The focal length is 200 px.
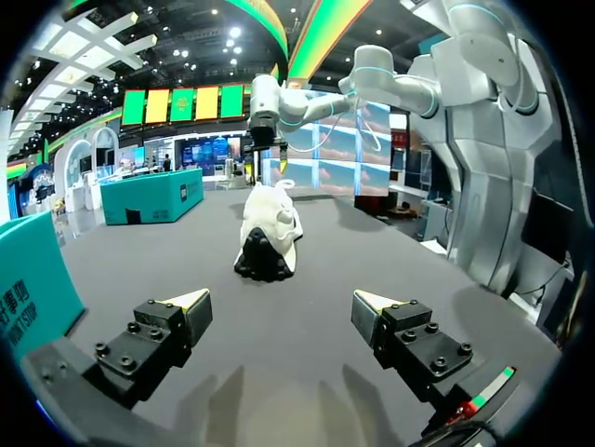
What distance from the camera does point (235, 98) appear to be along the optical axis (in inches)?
203.31

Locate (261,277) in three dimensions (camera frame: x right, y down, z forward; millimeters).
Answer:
(-40, 79, 269)

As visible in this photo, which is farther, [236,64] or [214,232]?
[236,64]

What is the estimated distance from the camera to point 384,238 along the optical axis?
0.420 m

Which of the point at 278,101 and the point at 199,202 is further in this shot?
the point at 199,202

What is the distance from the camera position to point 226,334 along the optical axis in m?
0.169

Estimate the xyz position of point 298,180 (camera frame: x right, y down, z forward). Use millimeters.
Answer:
(123, -559, 2597)

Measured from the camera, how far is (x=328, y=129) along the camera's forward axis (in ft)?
7.837

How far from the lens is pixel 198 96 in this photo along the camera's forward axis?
473.9 centimetres

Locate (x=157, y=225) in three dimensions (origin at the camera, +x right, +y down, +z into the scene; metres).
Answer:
(-0.385, 0.011, 0.481)

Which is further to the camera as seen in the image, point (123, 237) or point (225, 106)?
point (225, 106)

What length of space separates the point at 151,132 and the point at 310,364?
7.066 metres

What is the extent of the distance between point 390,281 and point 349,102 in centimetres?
79.4

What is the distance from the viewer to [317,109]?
0.693 meters

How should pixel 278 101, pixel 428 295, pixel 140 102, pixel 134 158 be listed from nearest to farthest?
pixel 428 295
pixel 278 101
pixel 140 102
pixel 134 158

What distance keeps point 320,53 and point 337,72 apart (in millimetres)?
1191

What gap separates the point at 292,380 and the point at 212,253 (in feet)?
0.894

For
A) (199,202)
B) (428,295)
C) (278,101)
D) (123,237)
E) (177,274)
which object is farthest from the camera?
(199,202)

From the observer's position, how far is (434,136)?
495 millimetres

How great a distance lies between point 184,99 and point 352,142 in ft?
17.538

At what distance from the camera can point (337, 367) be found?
133 millimetres

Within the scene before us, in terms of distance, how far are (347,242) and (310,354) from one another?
0.925 feet

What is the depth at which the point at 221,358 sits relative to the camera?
0.140 meters
